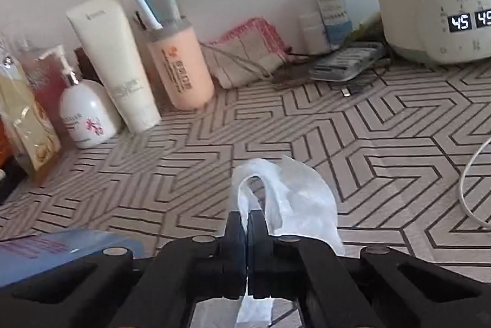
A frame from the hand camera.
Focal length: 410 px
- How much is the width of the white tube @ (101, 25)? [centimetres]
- Looks like 5.9 cm.
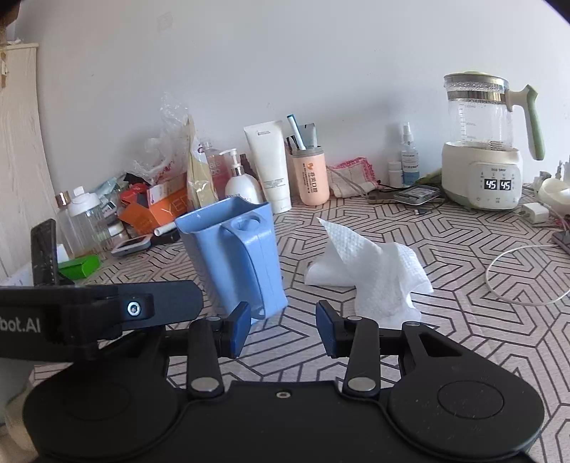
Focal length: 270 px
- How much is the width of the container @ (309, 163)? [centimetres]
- Looks like 6.0 cm.
